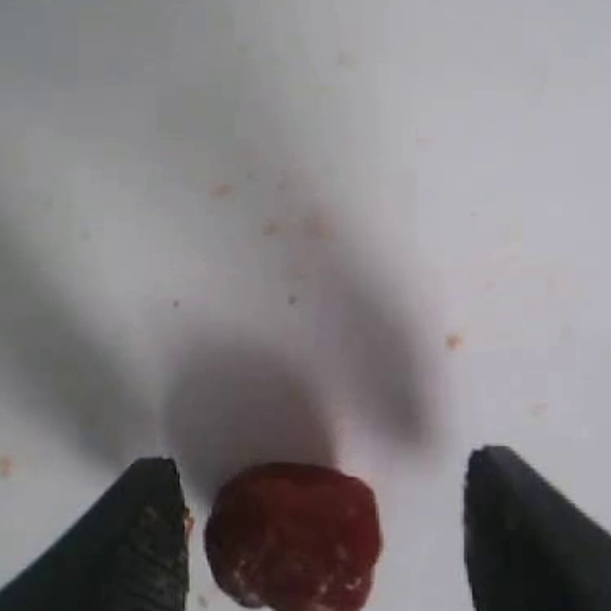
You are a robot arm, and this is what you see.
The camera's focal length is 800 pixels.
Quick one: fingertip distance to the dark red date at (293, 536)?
0.6 centimetres
